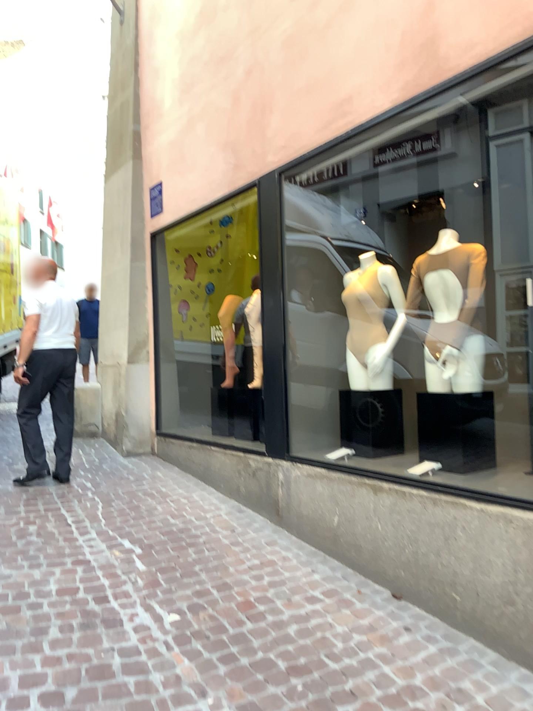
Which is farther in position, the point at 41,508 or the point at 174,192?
the point at 174,192

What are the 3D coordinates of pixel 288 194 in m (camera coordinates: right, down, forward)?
(0.13, -1.02, 3.77)

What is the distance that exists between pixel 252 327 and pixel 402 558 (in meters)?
1.62

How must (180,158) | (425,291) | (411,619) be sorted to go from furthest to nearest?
(180,158), (425,291), (411,619)

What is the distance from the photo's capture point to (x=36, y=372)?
14.1 feet

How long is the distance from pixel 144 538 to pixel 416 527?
159 centimetres

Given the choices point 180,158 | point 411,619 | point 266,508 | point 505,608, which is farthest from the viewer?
point 180,158

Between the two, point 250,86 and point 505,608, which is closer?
point 505,608

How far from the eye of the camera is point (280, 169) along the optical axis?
3.60 m

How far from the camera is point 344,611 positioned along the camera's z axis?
8.88ft

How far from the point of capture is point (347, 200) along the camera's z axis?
4012mm

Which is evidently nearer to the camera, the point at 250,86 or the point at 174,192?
the point at 250,86

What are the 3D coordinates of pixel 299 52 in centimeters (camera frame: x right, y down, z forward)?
(19, -177, 346)

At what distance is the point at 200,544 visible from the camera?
3.38 m

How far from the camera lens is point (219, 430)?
4.36m

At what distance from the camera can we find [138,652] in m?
2.35

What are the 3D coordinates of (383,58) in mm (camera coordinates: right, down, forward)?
(567, -1449, 2896)

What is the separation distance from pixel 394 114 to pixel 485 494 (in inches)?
72.3

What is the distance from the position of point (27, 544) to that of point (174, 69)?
12.6 feet

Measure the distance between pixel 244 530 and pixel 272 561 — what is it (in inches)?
17.7

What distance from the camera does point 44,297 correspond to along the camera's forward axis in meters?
4.35

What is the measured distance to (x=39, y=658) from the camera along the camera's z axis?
227cm

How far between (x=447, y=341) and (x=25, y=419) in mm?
3045
